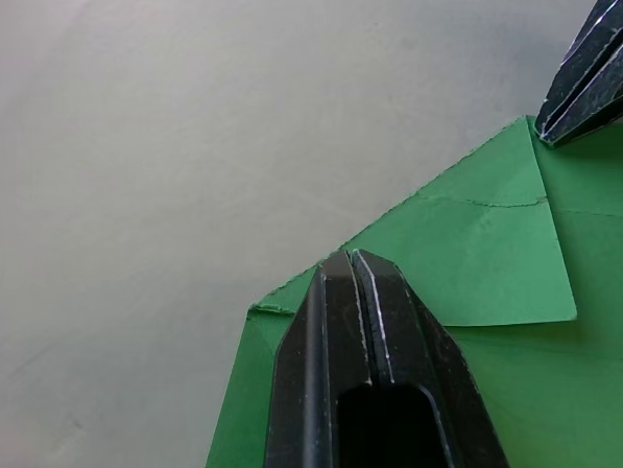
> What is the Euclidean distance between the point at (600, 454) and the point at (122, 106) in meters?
0.155 m
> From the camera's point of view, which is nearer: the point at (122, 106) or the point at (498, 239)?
the point at (498, 239)
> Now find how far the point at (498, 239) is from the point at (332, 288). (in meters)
0.051 m
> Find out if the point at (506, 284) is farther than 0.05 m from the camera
yes
